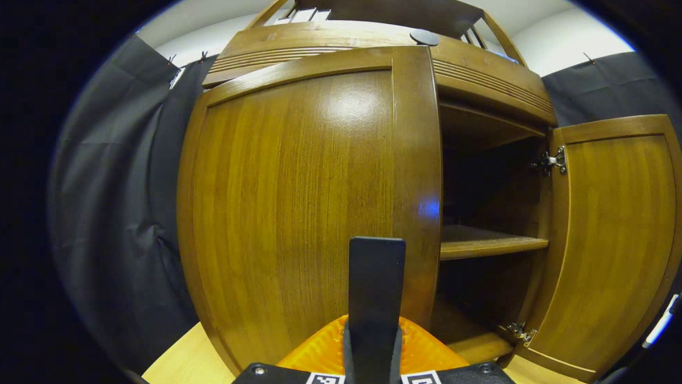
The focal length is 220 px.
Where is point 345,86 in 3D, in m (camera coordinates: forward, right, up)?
(0.167, 0.000, 0.102)

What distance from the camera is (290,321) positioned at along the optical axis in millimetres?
171

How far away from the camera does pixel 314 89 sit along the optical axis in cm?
17.6

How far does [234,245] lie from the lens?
7.40 inches

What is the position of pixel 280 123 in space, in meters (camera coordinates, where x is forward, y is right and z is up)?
(0.184, -0.055, 0.070)

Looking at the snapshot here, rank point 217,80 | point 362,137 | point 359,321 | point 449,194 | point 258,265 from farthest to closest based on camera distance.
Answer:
point 449,194, point 217,80, point 258,265, point 362,137, point 359,321

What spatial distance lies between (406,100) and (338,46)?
0.18 m

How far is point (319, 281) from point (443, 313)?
1.707 ft

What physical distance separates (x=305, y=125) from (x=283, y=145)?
26mm

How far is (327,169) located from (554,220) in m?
0.36

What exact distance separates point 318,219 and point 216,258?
0.13 metres

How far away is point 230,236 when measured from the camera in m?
0.19

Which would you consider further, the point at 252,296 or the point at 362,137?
the point at 252,296

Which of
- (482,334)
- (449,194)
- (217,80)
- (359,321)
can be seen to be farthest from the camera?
(449,194)

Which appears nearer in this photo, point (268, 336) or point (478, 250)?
point (268, 336)

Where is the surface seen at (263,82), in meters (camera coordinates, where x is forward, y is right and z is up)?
(0.188, -0.082, 0.126)

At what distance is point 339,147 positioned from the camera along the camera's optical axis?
16.5 cm

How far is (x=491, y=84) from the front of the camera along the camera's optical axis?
0.756ft

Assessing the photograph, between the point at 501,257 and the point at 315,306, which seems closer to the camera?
the point at 315,306

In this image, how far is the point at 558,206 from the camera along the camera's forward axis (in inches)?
8.69

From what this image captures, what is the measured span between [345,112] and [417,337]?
0.594 feet

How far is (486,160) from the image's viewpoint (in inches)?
17.45

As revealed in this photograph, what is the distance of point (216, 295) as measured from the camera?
0.19 meters
